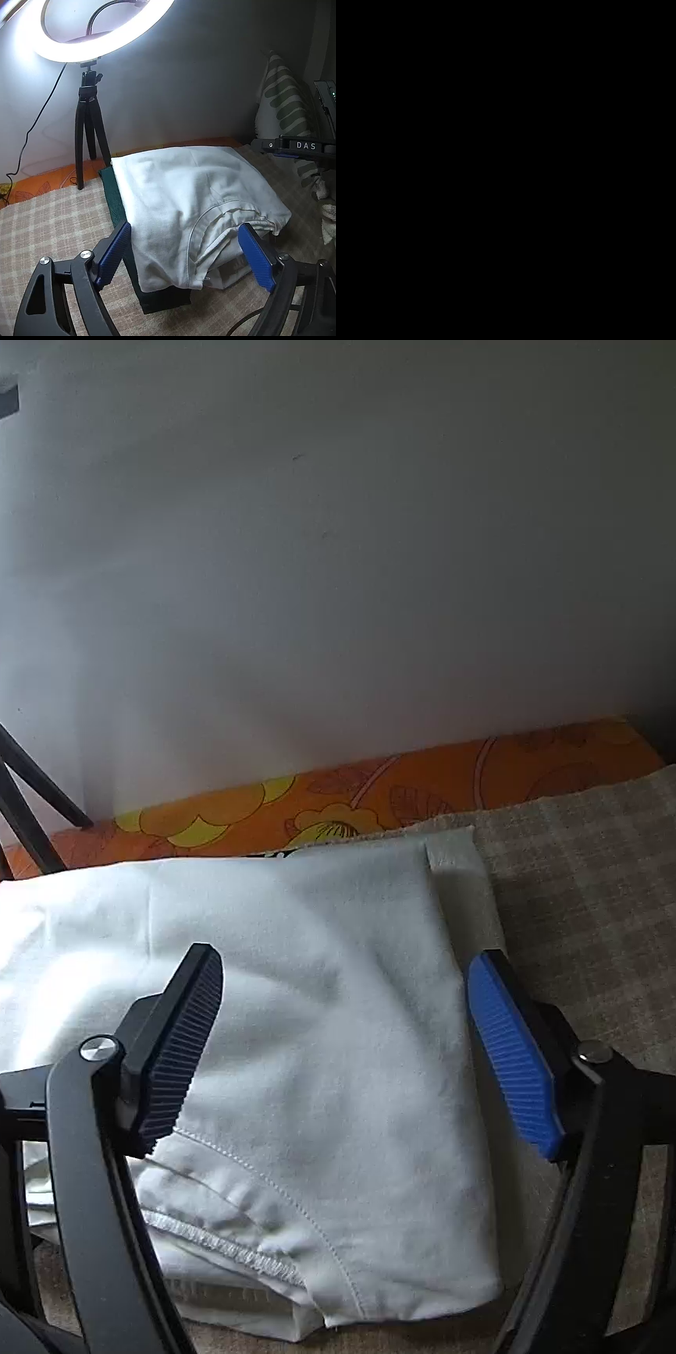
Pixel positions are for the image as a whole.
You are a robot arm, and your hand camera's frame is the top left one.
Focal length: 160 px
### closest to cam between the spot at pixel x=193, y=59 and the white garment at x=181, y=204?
the white garment at x=181, y=204

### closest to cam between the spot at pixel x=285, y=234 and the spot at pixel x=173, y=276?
the spot at pixel x=173, y=276

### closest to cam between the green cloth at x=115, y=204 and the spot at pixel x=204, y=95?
the green cloth at x=115, y=204

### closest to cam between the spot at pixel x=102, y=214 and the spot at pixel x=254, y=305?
the spot at pixel x=254, y=305

